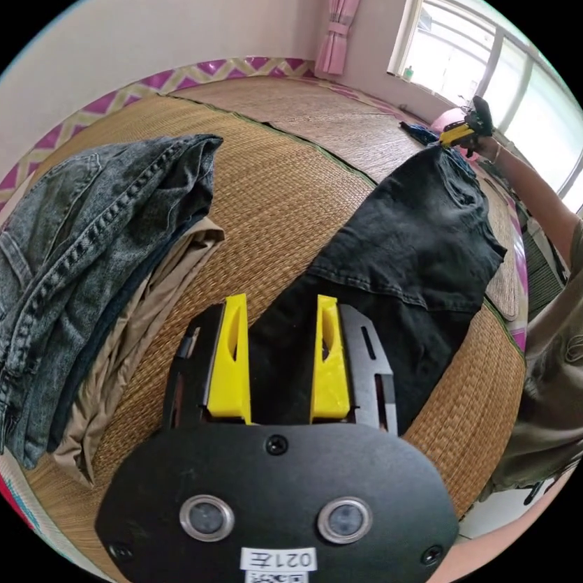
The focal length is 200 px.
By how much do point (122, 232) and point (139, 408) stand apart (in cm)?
16.7

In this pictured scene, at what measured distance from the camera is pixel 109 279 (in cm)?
11.4

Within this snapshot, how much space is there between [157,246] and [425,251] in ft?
1.13

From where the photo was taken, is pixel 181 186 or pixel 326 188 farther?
pixel 326 188

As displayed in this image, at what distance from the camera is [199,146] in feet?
0.45

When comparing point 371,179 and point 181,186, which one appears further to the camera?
point 371,179

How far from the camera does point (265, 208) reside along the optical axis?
10.22 inches

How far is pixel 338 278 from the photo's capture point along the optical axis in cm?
20.9

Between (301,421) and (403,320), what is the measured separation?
15.4 cm

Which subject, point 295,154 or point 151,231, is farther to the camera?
point 295,154

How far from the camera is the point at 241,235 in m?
0.23

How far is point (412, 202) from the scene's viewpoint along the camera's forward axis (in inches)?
11.89

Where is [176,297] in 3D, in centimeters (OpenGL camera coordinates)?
(-12.1, -0.6, -18.4)

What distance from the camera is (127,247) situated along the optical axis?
0.12 metres

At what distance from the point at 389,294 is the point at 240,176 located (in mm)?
286

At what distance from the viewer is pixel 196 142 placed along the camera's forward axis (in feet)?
0.44

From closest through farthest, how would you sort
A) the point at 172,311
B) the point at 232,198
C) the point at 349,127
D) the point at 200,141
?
1. the point at 200,141
2. the point at 172,311
3. the point at 232,198
4. the point at 349,127

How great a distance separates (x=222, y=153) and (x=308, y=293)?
0.33m

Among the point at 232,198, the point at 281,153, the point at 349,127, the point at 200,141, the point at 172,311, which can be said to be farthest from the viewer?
the point at 349,127

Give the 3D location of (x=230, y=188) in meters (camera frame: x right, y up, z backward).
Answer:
(-0.094, 0.161, -0.272)

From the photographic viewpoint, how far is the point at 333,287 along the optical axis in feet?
0.68

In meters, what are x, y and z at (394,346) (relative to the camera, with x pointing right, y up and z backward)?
(0.112, -0.059, -0.193)

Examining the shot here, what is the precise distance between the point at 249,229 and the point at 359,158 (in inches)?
13.31
